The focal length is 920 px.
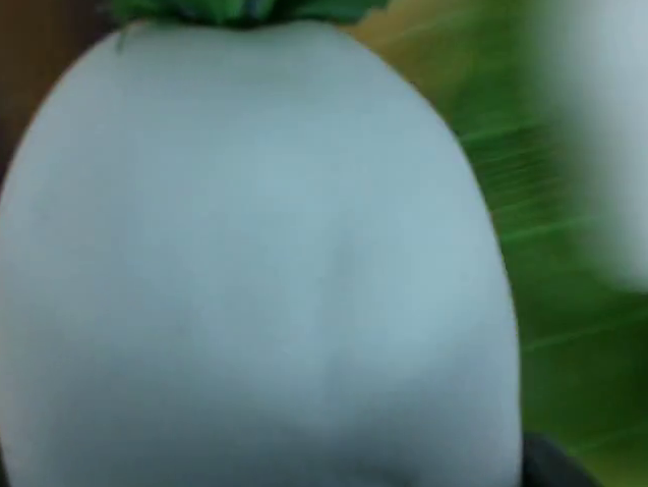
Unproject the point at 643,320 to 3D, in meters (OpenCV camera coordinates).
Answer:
(0.118, 0.029, 0.349)

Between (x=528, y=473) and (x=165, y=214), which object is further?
(x=528, y=473)

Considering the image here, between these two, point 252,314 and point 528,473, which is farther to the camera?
point 528,473

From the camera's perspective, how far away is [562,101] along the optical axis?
334mm

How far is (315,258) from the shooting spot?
80 millimetres

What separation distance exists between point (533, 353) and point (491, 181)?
0.203 ft

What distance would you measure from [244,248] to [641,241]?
0.958ft

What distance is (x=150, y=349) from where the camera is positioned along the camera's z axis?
8.0 centimetres

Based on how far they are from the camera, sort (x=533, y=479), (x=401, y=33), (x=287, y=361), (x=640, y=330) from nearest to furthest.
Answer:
(x=287, y=361) → (x=533, y=479) → (x=401, y=33) → (x=640, y=330)

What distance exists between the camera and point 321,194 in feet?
0.266

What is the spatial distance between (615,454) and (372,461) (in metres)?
0.272

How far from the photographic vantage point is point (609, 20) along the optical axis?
0.330m

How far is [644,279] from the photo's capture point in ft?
1.145

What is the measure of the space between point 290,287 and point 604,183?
282 mm

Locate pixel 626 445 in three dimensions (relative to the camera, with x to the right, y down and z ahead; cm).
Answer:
(10.6, 7.2, 33.3)

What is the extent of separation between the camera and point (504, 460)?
0.305ft

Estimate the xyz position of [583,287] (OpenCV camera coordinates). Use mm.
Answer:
(94, 16, 341)

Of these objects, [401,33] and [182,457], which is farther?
[401,33]

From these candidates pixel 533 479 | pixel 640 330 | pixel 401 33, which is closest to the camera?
pixel 533 479

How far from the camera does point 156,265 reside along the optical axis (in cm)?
8.0

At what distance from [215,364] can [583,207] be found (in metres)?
0.285

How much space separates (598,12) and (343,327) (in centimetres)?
28.1

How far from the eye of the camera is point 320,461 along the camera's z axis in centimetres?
8.0
